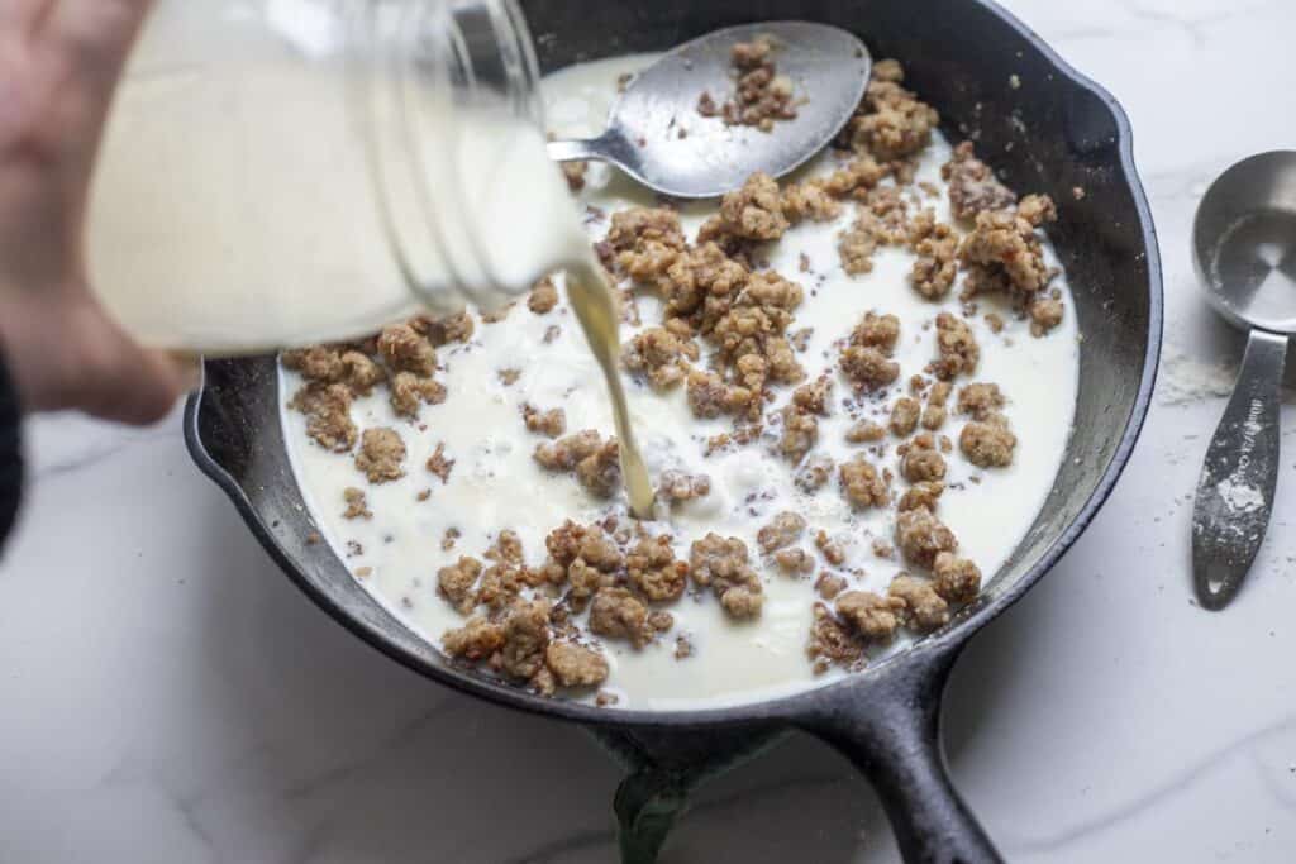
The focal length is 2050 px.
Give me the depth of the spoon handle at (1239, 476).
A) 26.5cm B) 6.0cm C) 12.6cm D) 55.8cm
D) 55.8cm

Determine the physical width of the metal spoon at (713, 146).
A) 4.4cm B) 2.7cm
A) 4.4cm

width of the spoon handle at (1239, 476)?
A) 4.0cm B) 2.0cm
B) 2.0cm

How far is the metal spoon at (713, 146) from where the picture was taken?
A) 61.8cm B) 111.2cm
A) 61.8cm

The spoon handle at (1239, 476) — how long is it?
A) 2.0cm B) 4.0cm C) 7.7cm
C) 7.7cm

